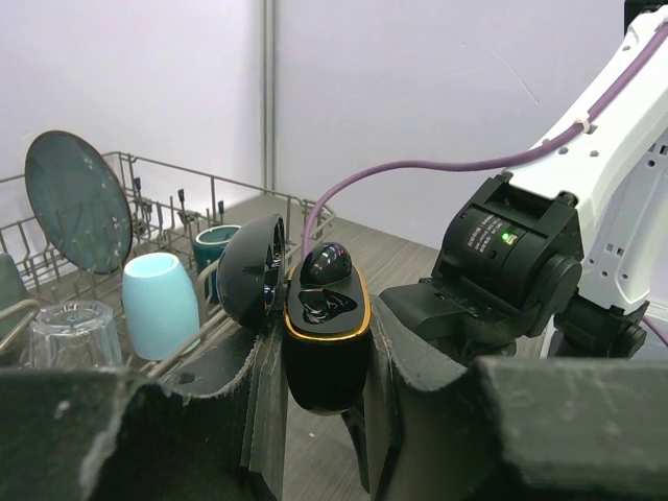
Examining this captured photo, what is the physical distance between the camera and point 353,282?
0.121 meters

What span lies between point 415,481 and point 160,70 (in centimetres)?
85.4

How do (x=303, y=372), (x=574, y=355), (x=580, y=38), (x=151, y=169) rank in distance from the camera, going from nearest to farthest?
1. (x=303, y=372)
2. (x=574, y=355)
3. (x=580, y=38)
4. (x=151, y=169)

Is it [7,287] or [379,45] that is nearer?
[7,287]

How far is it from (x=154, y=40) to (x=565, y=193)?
2.452 feet

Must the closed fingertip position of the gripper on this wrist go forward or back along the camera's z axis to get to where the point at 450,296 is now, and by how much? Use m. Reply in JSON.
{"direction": "forward", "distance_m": 0.113}

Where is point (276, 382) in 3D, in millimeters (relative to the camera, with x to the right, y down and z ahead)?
(-14, 32, 99)

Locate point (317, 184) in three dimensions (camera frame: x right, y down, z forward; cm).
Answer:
(-4.3, -16.9, 101.2)

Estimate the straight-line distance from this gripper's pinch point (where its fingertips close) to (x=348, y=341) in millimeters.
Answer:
47

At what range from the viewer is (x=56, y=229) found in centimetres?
60.8

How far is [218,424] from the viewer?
54 millimetres

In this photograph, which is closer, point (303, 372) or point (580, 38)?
point (303, 372)

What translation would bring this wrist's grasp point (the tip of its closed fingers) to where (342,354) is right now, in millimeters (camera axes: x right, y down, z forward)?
(5, 8, -44)

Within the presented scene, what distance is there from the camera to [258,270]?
0.315 ft

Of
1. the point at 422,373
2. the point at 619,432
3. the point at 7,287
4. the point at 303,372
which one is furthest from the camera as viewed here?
the point at 7,287

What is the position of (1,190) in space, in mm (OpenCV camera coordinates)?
(-488, -91, 593)

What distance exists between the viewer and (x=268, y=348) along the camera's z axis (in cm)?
9.4

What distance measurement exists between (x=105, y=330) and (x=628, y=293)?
0.515 m

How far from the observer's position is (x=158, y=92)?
76.2 centimetres

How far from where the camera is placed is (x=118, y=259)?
1.900 feet

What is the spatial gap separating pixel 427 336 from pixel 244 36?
876mm

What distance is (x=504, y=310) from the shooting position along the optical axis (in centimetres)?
25.7

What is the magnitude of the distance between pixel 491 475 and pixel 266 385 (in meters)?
0.059

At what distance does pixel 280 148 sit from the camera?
103.8cm

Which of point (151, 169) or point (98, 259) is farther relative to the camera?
point (151, 169)

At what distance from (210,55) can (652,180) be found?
79.0cm

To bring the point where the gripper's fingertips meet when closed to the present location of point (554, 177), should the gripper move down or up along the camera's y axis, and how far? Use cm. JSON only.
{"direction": "up", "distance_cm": 6.7}
